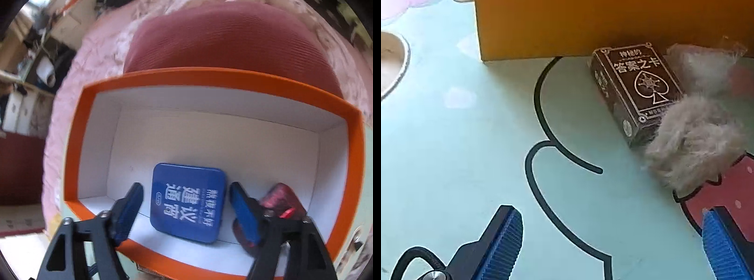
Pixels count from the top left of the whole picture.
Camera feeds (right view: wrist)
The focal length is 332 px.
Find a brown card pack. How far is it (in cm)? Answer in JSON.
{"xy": [636, 85], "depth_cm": 17.9}
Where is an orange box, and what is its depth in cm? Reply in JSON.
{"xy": [612, 15], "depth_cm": 18.8}
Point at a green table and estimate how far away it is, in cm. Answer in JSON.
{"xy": [396, 171], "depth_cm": 14.2}
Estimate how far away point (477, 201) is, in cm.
14.5
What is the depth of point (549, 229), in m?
0.145
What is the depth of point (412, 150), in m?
0.151
